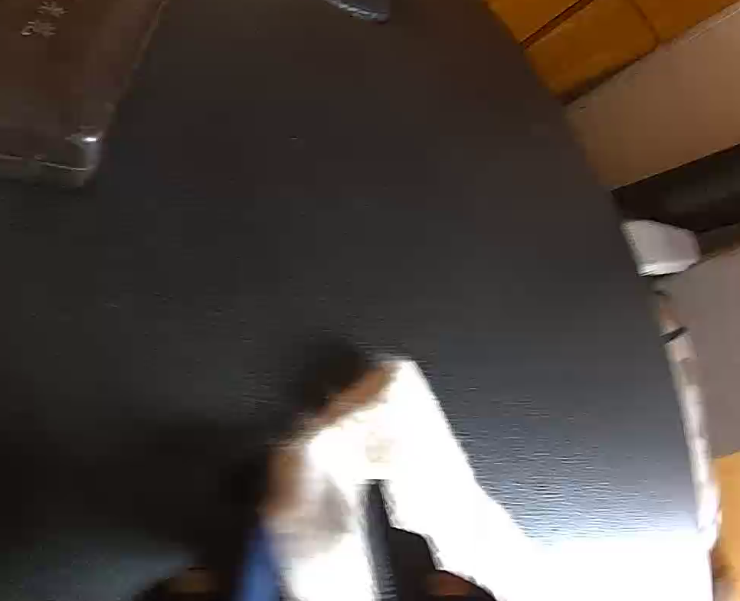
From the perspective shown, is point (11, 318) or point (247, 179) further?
point (247, 179)

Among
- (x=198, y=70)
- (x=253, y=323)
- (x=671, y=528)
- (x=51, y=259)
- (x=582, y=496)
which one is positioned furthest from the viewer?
(x=671, y=528)

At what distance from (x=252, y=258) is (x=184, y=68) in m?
0.093

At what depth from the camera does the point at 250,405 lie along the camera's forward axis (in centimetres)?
13.9

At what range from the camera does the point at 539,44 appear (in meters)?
0.894

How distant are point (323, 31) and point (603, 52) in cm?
105.1

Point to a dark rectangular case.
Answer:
(49,53)

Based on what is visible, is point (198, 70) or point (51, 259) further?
point (198, 70)

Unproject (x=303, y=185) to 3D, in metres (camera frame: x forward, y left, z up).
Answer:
(0.183, 0.025, 0.046)

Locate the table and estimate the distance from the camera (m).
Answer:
(164, 259), 0.137 m

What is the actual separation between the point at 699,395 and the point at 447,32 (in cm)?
71.6

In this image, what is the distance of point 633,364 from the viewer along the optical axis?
323mm

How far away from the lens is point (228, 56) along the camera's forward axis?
19.0 cm

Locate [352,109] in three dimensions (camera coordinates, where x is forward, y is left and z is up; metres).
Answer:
(0.224, 0.007, 0.096)

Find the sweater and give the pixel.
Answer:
(378, 443)

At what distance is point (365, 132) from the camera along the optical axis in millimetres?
222

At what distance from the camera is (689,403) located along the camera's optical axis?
610mm

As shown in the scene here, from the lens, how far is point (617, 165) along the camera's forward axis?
3.548 feet

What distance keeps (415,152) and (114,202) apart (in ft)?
0.513

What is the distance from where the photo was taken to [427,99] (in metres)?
0.271
